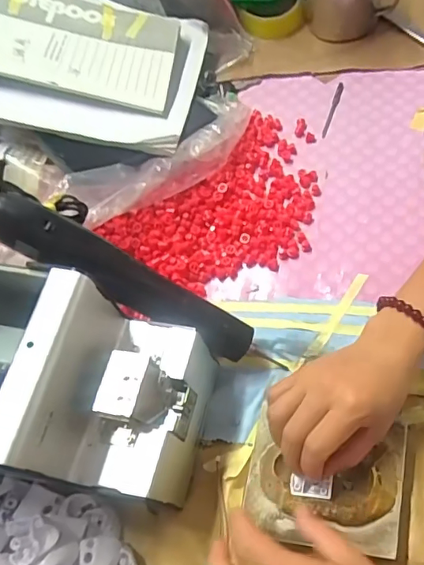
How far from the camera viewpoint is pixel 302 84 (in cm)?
62.2

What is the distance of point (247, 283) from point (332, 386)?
7.21 inches

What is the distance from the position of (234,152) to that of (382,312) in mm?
276

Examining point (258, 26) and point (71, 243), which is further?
point (258, 26)

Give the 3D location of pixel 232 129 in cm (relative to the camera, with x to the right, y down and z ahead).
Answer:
(2.7, -15.3, 55.4)

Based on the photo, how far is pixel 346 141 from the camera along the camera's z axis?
0.556 meters

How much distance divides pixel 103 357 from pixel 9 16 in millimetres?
432

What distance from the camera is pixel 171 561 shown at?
0.362 metres

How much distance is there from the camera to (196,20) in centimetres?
66.9

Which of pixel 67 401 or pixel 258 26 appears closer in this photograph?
pixel 67 401

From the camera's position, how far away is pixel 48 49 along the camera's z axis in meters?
0.608

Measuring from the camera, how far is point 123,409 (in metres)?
0.327

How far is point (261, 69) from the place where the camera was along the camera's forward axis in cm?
65.6

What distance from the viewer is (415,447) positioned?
358 millimetres

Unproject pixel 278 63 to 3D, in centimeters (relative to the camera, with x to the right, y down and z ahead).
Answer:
(8.9, -25.9, 65.4)

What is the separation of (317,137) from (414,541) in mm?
427

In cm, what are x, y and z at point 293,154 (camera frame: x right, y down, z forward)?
(9.3, -13.3, 56.0)

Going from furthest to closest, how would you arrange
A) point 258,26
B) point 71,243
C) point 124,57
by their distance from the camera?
point 258,26 > point 124,57 > point 71,243

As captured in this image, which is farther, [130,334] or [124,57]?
[124,57]

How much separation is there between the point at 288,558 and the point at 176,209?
35.9 centimetres

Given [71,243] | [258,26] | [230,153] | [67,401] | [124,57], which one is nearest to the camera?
[67,401]

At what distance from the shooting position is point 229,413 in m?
0.414
